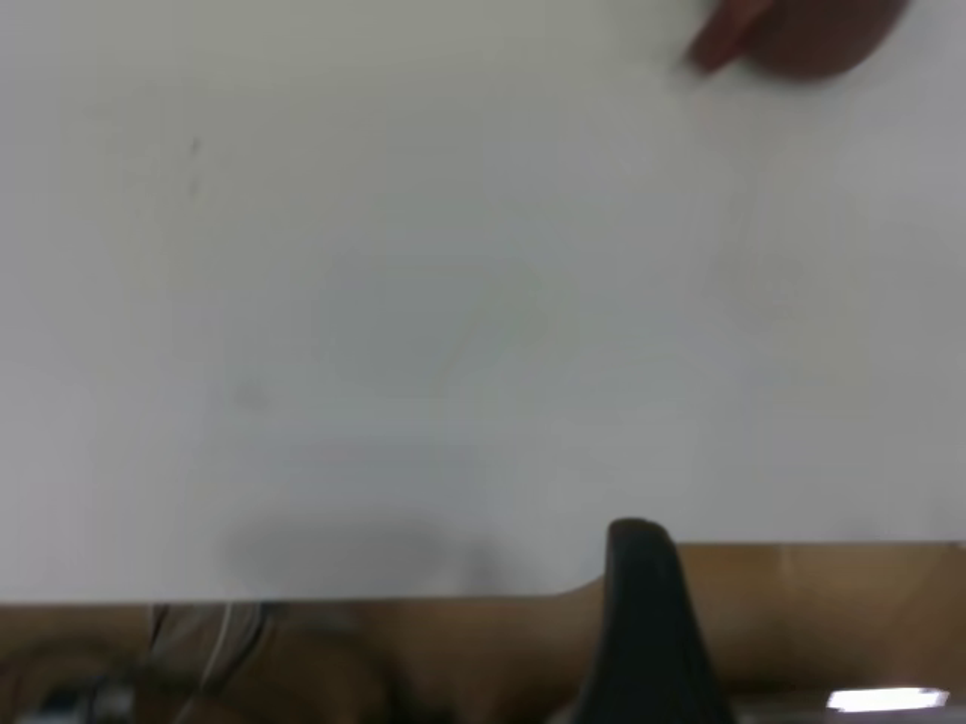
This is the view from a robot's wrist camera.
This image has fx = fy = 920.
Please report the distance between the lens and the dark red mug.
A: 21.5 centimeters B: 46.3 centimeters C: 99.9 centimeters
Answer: B
